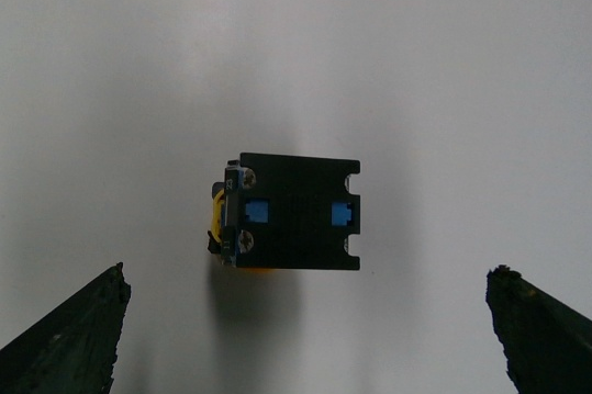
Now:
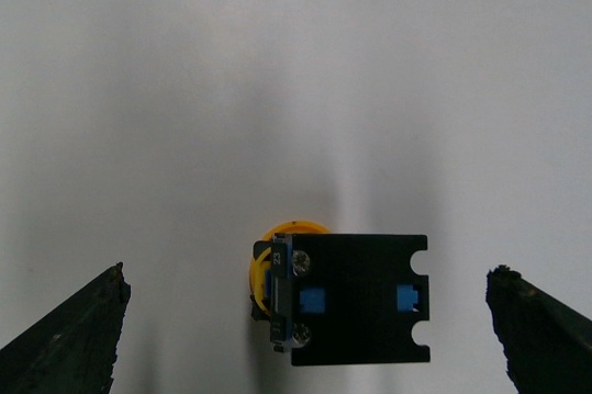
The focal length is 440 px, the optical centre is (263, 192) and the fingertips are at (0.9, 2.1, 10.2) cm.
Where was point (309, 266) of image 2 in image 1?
[255, 183]
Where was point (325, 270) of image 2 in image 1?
[269, 185]
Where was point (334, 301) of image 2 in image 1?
[276, 212]
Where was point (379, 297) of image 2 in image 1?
[316, 212]
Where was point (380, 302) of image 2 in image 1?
[317, 216]
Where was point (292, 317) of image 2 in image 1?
[238, 226]
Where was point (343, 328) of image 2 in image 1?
[283, 236]
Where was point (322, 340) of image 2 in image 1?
[264, 247]
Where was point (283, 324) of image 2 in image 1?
[233, 240]
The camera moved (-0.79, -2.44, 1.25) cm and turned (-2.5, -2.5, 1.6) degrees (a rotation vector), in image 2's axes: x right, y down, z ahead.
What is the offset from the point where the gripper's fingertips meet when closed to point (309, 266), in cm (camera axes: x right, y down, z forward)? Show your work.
In image 1: (255, 183)
Lens distortion: small
Corrected for the turn = (255, 183) rotated by (2.5, 2.5, -1.6) degrees = (274, 164)
Parallax in y = 164 - 266 = -102 px
Pixels from centre = 164 - 192 = -28 px
Depth = (focal length * move down - pixels from centre * move ahead) / parallax = (440 * (-2.44) - (-28) * 1.25) / (-102) = (-1073.6 - (-35)) / (-102) = -1038.6 / (-102) = 10.2 cm
Right of the camera = (x - centre x) * depth / focal length = (309 - 263) * 10.2 / 440 = 1.1 cm
Down from the camera = (y - centre y) * depth / focal length = (266 - 192) * 10.2 / 440 = 1.7 cm
Offset = (right, down, depth) - fingertips = (1.1, 1.7, 10.2) - (0.9, 2.1, 10.2) = (0.2, -0.4, 0.0) cm
Between the fingers? yes
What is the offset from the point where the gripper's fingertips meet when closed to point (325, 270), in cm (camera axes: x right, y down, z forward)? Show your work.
In image 1: (269, 185)
Lens distortion: small
Corrected for the turn = (269, 185) rotated by (2.5, 2.5, -1.6) degrees = (288, 165)
Parallax in y = 165 - 270 = -105 px
Pixels from centre = 165 - 192 = -27 px
Depth = (focal length * move down - pixels from centre * move ahead) / parallax = (440 * (-2.44) - (-27) * 1.25) / (-105) = (-1073.6 - (-33.75)) / (-105) = -1039.85 / (-105) = 9.9 cm
Right of the camera = (x - centre x) * depth / focal length = (325 - 263) * 9.9 / 440 = 1.4 cm
Down from the camera = (y - centre y) * depth / focal length = (270 - 192) * 9.9 / 440 = 1.8 cm
Offset = (right, down, depth) - fingertips = (1.4, 1.8, 9.9) - (0.9, 2.1, 10.2) = (0.5, -0.3, -0.3) cm
Between the fingers? yes
